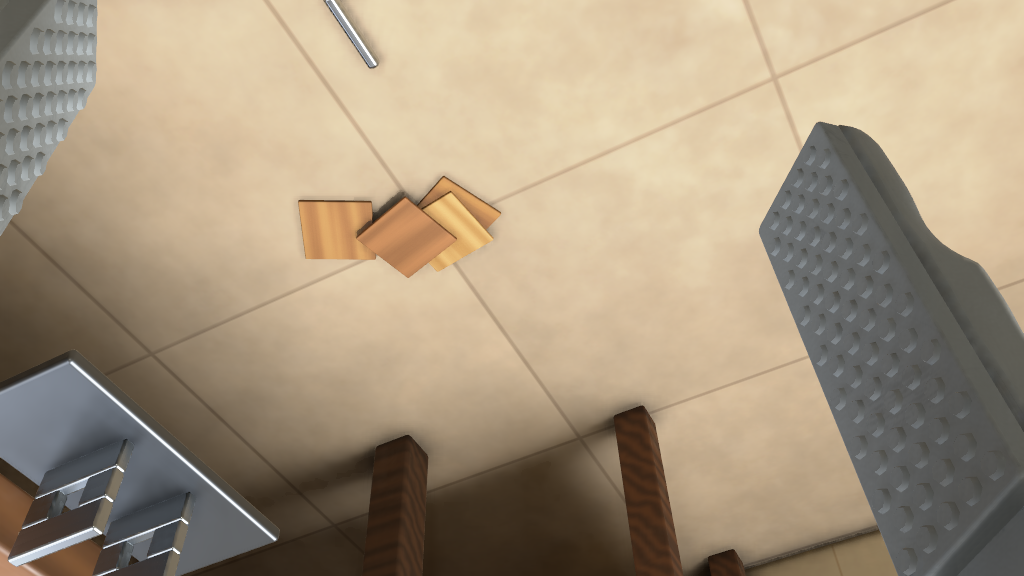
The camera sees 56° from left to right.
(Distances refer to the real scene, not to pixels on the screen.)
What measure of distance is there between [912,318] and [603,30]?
109.6 centimetres

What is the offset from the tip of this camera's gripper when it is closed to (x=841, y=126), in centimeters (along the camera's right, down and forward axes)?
(5.7, 0.3, 0.4)

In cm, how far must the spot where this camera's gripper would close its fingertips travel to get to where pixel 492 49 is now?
106.6

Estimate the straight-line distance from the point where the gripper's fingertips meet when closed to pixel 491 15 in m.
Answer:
1.047

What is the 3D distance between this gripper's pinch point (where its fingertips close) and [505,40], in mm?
1061

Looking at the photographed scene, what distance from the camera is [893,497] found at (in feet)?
0.369

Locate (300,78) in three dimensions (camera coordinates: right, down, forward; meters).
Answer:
(-0.263, -0.260, 1.194)

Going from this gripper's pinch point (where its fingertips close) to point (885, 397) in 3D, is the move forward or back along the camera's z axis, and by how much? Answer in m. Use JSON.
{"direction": "back", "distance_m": 0.027}

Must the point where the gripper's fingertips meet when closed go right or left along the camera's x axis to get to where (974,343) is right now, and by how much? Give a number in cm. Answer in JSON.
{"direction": "right", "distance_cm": 5.9}

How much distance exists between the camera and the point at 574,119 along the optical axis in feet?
4.072

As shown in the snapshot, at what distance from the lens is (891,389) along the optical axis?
0.117 meters

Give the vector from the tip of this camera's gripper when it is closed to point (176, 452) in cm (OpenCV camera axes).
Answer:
(-18.2, 12.0, 39.7)

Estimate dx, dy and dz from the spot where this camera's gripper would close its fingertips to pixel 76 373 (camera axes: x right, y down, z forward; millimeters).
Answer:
(-219, 72, 354)

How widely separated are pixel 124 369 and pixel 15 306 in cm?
18.3

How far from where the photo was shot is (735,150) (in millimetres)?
1278

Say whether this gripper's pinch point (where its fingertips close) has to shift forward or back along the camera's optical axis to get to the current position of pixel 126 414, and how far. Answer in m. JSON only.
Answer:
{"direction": "forward", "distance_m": 0.375}

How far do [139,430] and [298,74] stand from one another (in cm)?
74.9

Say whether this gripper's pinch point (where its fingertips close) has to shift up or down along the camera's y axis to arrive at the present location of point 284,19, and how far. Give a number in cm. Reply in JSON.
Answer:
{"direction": "up", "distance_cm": 29.2}

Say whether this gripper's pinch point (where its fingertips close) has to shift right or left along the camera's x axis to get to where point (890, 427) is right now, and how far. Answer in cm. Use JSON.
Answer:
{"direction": "right", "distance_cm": 5.2}

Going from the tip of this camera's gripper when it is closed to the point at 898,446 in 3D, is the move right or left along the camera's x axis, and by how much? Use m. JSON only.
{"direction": "right", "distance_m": 0.052}
